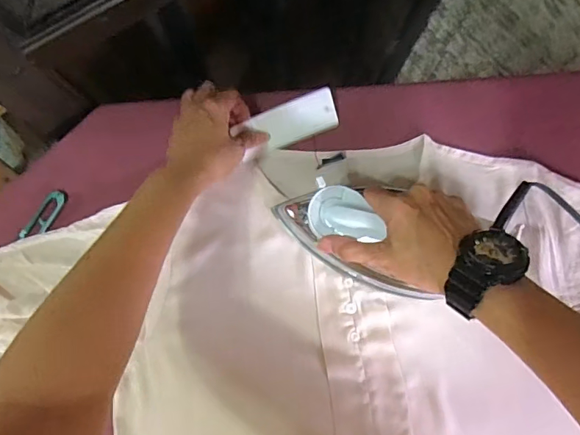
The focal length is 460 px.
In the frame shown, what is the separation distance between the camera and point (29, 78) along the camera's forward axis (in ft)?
1.467

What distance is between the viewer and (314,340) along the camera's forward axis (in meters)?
0.509

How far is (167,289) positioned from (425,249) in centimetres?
29.4

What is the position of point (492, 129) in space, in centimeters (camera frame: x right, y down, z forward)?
(24.0, -10.4, 54.2)

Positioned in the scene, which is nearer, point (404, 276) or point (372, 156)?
point (404, 276)

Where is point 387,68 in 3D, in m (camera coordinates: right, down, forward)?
(0.224, -0.344, 1.056)

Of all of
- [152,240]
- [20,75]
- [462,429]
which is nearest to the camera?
[152,240]

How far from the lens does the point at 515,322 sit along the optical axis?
0.323 metres

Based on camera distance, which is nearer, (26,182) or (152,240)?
(152,240)

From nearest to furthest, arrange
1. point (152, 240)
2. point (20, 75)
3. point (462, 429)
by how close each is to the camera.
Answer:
point (152, 240), point (20, 75), point (462, 429)

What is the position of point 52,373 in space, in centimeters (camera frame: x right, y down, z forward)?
(-14.3, 9.4, 27.7)

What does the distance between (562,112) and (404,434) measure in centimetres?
40.3

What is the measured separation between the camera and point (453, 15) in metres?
0.908

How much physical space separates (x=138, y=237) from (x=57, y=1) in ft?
0.722

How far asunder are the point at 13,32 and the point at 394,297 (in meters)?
0.447

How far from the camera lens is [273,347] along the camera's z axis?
51.4cm

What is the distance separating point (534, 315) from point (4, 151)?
1487mm

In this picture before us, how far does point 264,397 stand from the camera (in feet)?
1.673

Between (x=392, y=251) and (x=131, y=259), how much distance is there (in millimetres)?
208

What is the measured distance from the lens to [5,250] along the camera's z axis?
0.515 metres

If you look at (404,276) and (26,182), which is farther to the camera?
(26,182)

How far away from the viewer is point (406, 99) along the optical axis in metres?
0.525

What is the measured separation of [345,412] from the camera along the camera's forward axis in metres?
0.501
